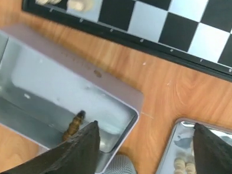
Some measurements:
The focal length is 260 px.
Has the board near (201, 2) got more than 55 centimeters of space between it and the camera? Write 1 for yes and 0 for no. 0
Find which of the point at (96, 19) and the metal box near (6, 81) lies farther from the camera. the metal box near (6, 81)
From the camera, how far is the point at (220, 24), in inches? 10.4 inches
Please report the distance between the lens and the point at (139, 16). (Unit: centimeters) 28.0 centimeters
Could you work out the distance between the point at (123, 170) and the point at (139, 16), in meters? 0.200 meters
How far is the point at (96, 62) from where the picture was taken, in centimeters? 33.4 centimeters
